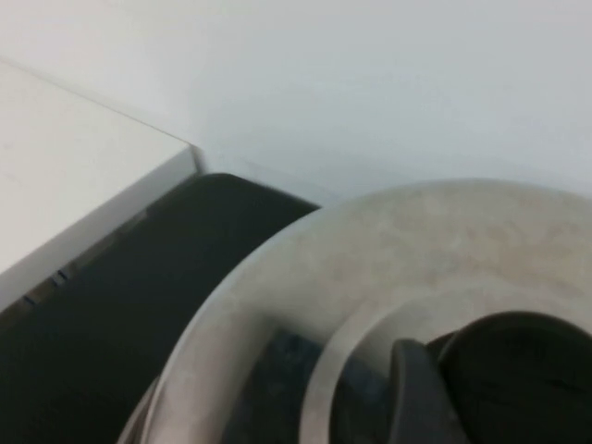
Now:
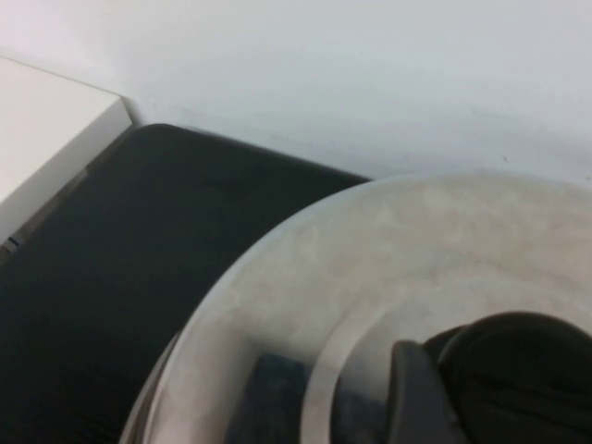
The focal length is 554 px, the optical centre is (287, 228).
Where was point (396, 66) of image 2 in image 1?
[475, 139]
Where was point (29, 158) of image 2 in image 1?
[93, 192]
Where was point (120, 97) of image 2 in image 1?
[190, 146]
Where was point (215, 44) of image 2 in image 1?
[290, 102]
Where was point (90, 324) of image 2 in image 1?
[127, 366]
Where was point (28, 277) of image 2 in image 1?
[73, 310]
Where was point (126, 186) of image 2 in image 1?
[183, 230]
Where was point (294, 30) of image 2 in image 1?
[373, 94]
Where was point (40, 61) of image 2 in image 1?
[118, 103]
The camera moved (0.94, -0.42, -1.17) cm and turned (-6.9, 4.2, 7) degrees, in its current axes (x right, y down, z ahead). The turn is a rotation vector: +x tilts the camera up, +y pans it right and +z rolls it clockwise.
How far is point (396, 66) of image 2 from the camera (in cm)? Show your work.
In image 1: (475, 139)
Lens distortion: small
Corrected for the turn = (475, 139) rotated by (6.9, -4.2, -7) degrees = (419, 51)
Disparity in x = 419 - 396 = 23 px
Pixels from centre = 419 - 287 = 132 px
Depth = (focal length · move right - pixels from centre · move ahead) / disparity = (554 · 0.94 - 132 · (-1.17)) / 23 = (520.76 - (-154.44)) / 23 = 675.2 / 23 = 29.4 cm
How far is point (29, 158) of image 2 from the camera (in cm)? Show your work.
In image 1: (93, 192)
Lens distortion: small
Corrected for the turn = (93, 192) rotated by (6.9, -4.2, -7) degrees = (36, 150)
Disparity in y = 150 - 158 = -8 px, too small to triangulate
Depth ≈ 37.0 cm
